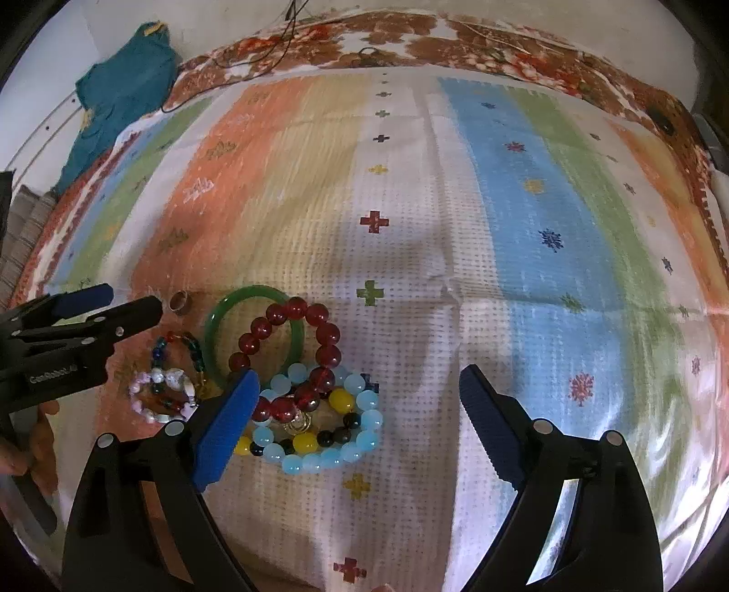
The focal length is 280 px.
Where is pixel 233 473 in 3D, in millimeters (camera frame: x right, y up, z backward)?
(-80, -107, -133)

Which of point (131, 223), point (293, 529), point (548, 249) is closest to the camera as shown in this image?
point (293, 529)

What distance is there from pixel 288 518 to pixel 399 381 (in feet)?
0.351

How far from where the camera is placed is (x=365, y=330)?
0.163 meters

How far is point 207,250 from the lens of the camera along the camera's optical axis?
0.206m

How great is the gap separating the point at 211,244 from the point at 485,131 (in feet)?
0.979

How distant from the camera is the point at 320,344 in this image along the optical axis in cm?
15.2

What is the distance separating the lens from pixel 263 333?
0.519ft

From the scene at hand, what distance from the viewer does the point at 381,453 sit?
0.439 feet

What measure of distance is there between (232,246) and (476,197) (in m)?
0.198

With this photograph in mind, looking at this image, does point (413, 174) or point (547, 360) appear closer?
point (547, 360)

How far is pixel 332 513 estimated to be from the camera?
0.120 meters

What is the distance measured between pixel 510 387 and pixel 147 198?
40.6 cm

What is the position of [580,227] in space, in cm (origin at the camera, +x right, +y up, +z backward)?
(19.1, 6.2, -18.6)

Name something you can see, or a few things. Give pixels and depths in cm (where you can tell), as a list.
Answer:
- light blue bead bracelet (328, 455)
- green bangle (227, 318)
- red bead bracelet (291, 355)
- mat (523, 205): 19.8 cm

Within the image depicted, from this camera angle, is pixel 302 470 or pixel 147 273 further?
pixel 147 273

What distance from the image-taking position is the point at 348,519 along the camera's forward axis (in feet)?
0.386

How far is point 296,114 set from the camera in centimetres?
28.6
